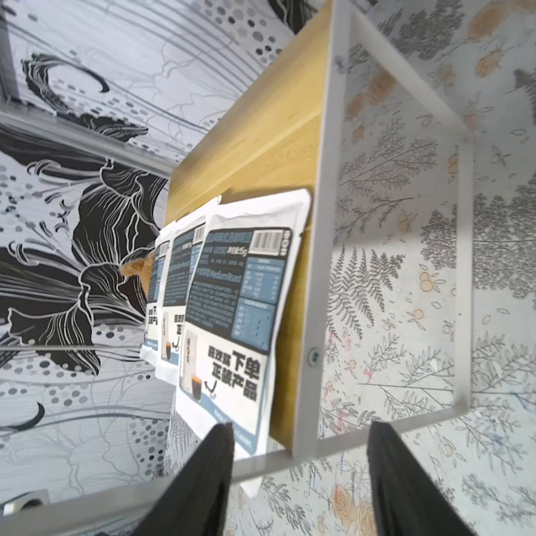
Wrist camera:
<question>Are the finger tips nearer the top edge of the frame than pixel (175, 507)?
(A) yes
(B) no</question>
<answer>(A) yes</answer>
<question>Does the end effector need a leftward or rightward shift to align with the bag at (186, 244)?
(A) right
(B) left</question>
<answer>(B) left</answer>
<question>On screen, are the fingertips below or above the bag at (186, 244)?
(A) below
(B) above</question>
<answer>(A) below</answer>
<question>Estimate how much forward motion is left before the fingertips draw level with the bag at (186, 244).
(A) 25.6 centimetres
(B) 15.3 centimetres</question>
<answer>(B) 15.3 centimetres</answer>
